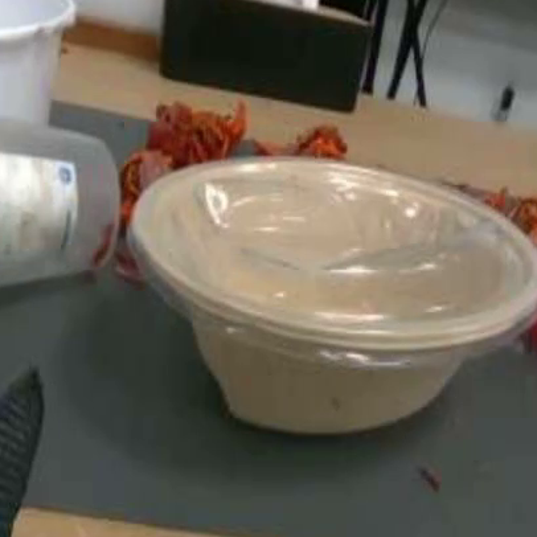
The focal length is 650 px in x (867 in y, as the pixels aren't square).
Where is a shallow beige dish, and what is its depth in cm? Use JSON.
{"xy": [337, 286], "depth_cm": 25.9}
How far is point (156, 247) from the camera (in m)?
0.26
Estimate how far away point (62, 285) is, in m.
0.36
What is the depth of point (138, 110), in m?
0.62
